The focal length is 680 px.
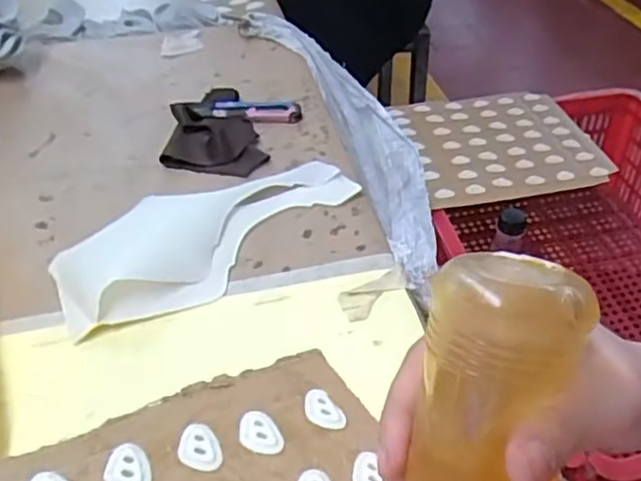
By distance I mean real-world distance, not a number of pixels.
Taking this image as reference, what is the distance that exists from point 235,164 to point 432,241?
0.991 ft

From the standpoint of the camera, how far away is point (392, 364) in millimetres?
365

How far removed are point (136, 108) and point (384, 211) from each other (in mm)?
285

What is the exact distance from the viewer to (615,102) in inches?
38.98

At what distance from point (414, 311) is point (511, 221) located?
0.352 metres

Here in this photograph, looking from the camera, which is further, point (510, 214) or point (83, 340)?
point (510, 214)

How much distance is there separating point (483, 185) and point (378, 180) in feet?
0.534

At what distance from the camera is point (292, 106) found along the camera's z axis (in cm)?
53.8

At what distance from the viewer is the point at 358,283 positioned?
15.66 inches

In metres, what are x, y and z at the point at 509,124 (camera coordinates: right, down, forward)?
(0.263, -0.163, 0.918)

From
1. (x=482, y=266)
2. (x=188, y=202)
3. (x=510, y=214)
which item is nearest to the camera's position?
(x=482, y=266)

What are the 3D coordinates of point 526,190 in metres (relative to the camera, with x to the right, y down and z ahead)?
(0.255, -0.062, 0.815)

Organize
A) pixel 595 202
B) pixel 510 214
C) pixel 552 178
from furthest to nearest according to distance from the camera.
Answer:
1. pixel 595 202
2. pixel 552 178
3. pixel 510 214

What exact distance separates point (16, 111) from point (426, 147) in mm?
492

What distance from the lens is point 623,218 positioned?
3.354ft

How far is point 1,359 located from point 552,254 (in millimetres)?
797

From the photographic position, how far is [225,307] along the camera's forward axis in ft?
1.280

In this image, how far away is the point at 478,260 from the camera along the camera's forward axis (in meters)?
0.205

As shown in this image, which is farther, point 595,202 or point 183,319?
point 595,202

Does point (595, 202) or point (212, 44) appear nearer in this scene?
point (212, 44)

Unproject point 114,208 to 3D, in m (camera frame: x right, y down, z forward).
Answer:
(-0.133, -0.021, 0.461)

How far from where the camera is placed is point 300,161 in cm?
50.0

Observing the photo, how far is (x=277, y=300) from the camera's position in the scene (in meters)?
0.393
